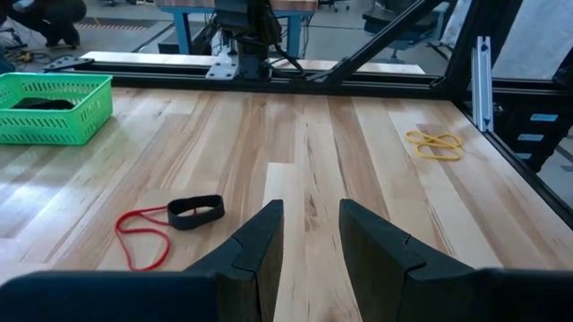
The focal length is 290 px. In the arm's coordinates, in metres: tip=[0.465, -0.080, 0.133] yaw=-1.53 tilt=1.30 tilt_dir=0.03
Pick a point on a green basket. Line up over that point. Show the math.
Green basket: pixel (30, 126)
Spot straight below the gripper: below the image
Offset right in the image ≈ -0.322 m
Offset up in the image ≈ 0.234 m
Image right, in the arm's axes = (cos(yaw), sin(yaw)) = (cos(-1.53), sin(-1.53)) = (0.041, -0.999)
Image up, in the arm's axes = (-sin(yaw), cos(yaw)) = (0.999, 0.041)
Move = offset right × image right + offset up × image up = -0.322 × (0.041, -0.999) + 0.234 × (0.999, 0.041) = (0.221, 0.331) m
Goal = tip + move = (0.465, -0.080) + (0.221, 0.331) = (0.686, 0.251) m
Distance to move = √(0.221² + 0.331²) = 0.398 m
Lined up before moving (within 0.02 m)? 0.398 ≥ 0.02, so no
